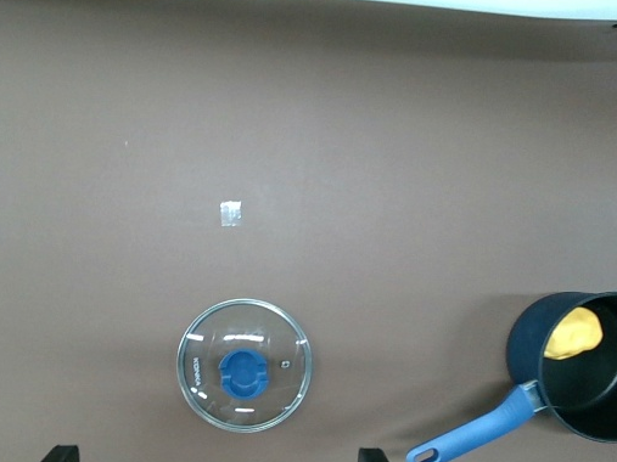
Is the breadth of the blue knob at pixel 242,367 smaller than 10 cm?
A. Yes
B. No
A.
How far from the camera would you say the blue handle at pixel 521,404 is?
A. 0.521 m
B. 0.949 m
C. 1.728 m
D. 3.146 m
A.
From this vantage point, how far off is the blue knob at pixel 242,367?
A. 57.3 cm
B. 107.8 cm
A.
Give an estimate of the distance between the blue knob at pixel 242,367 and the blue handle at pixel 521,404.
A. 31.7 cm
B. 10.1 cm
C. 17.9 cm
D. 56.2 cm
A.
